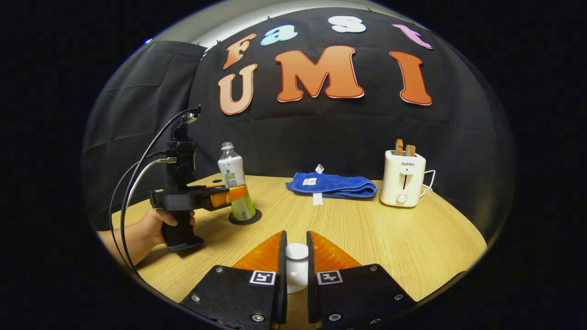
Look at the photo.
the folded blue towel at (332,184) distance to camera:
0.51m.
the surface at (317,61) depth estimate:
0.46m.
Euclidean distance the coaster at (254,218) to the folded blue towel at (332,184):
0.30m.
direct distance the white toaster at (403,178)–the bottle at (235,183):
0.42m.
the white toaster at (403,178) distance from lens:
0.31m.
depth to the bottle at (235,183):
0.30m.
